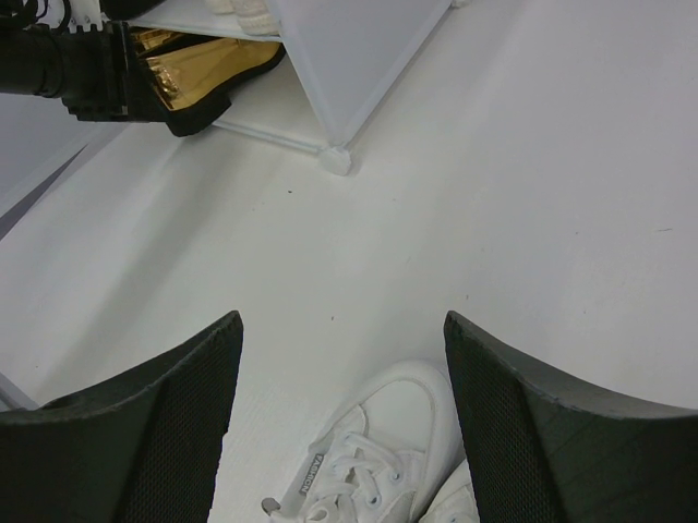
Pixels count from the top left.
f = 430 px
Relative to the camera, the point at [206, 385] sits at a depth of 0.111 metres.
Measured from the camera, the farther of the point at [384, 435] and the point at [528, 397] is the point at [384, 435].
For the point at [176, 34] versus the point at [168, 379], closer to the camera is the point at [168, 379].
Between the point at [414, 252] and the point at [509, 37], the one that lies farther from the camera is the point at [509, 37].
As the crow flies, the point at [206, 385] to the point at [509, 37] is 0.545 metres.
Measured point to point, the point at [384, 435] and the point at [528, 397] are 0.212 metres apart.
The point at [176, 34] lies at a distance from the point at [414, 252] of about 0.398 metres.
